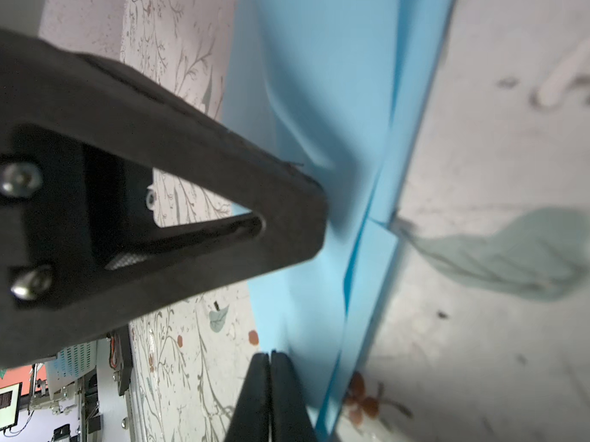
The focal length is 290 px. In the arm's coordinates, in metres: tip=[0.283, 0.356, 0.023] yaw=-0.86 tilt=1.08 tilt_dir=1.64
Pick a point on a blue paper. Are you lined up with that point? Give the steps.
Blue paper: at (341, 22)
Spot straight below the gripper: (284, 365)
Error right in the picture ≈ 0.035 m
Error up in the picture ≈ 0.093 m
Picture right, in the arm's axes = (cos(yaw), sin(yaw)) = (cos(-0.86), sin(-0.86)) = (0.652, -0.758)
Picture up, in the arm's axes = (-sin(yaw), cos(yaw)) = (0.758, 0.652)
Move = error right × picture right + error up × picture up = 0.035 × (0.652, -0.758) + 0.093 × (0.758, 0.652) = (0.093, 0.034) m
Target = tip + move = (0.283, 0.356) + (0.093, 0.034) = (0.376, 0.390) m
Length of the move = √(0.093² + 0.034²) = 0.099 m
Lined up (within 0.02 m)? 0.099 ≥ 0.02, so no
